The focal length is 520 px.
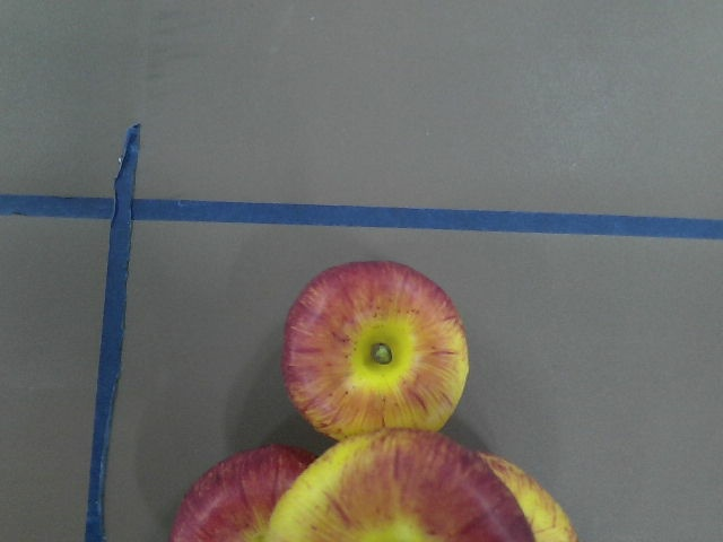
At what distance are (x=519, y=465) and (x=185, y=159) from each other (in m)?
0.202

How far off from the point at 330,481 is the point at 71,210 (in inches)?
6.91

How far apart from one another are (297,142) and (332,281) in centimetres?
9.2

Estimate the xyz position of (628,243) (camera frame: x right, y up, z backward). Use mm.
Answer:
(124, 14, -243)

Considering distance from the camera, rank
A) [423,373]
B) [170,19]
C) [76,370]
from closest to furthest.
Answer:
[423,373] → [76,370] → [170,19]

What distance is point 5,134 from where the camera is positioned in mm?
238

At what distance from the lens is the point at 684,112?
0.825 ft

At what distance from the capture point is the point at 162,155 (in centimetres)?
24.0

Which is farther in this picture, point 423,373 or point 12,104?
point 12,104

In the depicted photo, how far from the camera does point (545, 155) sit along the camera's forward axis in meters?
0.246

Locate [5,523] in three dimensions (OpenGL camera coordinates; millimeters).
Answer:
(-150, -105, -218)

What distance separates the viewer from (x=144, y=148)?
0.240 meters

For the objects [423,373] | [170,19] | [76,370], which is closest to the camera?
[423,373]

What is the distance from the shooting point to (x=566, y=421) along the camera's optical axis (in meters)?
0.232

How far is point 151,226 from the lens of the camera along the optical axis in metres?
0.235

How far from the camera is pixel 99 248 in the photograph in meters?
0.233

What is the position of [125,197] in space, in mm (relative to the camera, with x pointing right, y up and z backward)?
(-106, 34, -236)

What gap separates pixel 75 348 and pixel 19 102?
117 mm

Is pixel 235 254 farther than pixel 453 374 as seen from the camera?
Yes

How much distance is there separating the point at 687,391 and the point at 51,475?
0.921ft

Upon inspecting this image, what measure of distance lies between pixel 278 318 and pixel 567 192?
145 mm

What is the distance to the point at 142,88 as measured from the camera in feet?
0.797
